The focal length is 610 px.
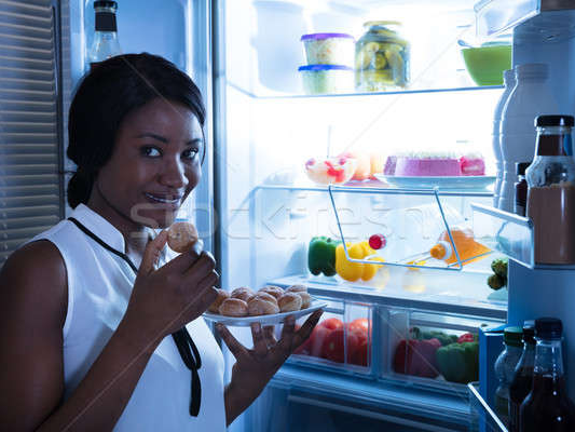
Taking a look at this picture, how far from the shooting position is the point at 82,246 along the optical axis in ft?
3.27

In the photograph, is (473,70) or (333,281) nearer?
(473,70)

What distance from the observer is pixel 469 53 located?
1.72 m

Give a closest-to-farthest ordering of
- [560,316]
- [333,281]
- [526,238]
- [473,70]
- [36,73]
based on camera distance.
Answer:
[526,238]
[560,316]
[36,73]
[473,70]
[333,281]

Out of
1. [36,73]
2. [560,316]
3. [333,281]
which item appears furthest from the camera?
[333,281]

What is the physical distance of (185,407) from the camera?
41.4 inches

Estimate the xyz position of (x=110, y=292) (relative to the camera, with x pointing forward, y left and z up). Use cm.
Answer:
(101, 29, -13)

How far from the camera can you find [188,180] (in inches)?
43.7

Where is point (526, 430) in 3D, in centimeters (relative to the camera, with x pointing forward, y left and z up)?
(93, -36, -33)

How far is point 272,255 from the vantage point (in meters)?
2.16

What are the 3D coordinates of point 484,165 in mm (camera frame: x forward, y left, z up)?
(1759, -568, 144)

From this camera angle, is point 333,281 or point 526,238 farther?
point 333,281

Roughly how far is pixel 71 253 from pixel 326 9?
1456mm

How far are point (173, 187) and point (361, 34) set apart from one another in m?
1.31

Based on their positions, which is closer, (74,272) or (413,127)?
(74,272)

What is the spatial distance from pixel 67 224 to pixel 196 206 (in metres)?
0.89

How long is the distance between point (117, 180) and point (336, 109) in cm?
136

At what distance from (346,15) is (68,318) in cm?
158

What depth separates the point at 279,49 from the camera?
2.12 metres

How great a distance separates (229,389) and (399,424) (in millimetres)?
780

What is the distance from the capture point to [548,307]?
1.12 meters

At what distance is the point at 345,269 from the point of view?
81.2 inches

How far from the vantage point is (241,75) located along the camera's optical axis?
2.00 m
